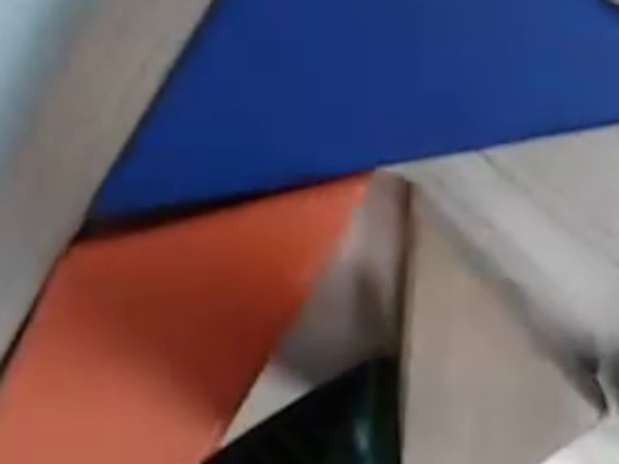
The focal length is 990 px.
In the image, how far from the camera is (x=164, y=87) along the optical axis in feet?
0.36

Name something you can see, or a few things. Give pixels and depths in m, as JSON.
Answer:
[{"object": "orange triangle", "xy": [147, 363], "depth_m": 0.120}, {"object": "large dark blue triangle", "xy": [379, 32], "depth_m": 0.103}, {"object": "square wooden tray", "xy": [1, 255], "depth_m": 0.119}, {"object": "plain wooden triangle", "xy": [478, 363], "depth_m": 0.119}]

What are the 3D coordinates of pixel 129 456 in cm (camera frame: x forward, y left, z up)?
(12.5, 2.2, -2.7)

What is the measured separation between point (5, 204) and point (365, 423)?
47 mm

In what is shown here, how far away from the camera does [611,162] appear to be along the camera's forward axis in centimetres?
11.2

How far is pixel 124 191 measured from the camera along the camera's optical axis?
0.11m

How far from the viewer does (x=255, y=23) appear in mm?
104

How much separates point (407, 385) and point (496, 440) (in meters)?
0.01

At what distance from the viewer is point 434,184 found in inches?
4.51

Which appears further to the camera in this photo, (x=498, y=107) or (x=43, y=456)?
(x=43, y=456)

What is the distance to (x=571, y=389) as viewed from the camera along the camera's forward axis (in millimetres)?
118

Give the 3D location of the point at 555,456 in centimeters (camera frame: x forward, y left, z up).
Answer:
(12.7, -3.2, -2.9)

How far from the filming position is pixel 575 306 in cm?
11.9

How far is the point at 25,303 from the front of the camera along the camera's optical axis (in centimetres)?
12.1

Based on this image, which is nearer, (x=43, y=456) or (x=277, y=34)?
(x=277, y=34)

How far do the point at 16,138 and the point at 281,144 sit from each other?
0.109 ft
